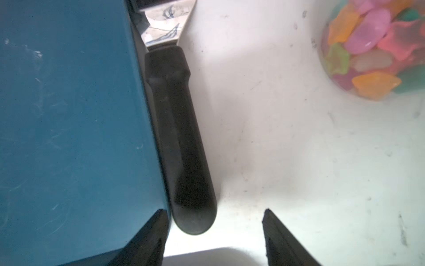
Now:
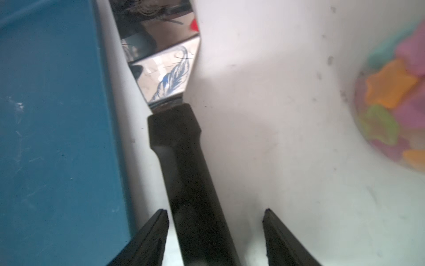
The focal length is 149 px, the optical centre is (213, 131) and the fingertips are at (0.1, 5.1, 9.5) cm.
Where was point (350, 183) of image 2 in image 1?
[316, 110]
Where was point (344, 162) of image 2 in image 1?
[312, 94]
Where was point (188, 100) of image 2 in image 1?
[184, 45]
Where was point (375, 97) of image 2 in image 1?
[334, 37]
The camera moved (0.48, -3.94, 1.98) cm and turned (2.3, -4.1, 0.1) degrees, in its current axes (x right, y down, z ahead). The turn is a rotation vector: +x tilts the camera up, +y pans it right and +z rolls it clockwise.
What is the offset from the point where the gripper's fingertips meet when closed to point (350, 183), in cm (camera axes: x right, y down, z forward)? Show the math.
Match in image 1: (316, 110)
Lens distortion: small, but non-square pixels can throw off triangulation
Depth by eye ≈ 8.9 cm
Right of the camera ≈ 8.2 cm
Down from the camera ≈ 2.9 cm
Offset = (right, down, depth) − fingertips = (8.2, 2.9, 8.9) − (0.1, 5.1, 9.5) = (8.1, -2.2, -0.6) cm
Would closing now pinch that exact spot? no
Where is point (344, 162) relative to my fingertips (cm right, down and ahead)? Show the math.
Match in image 1: (312, 94)
Lens distortion: small, but non-square pixels can throw off triangulation
Depth by eye ≈ 9.0 cm
Right of the camera = (x − centre x) × depth ÷ focal length = (344 − 213) × 9.0 ÷ 149 = 7.9 cm
Down from the camera = (y − centre y) × depth ÷ focal length = (162 − 131) × 9.0 ÷ 149 = 1.9 cm
Offset = (right, down, depth) − fingertips = (7.9, 1.9, 9.0) − (0.1, 5.1, 9.5) = (7.8, -3.2, -0.5) cm
Would closing now pinch that exact spot? no
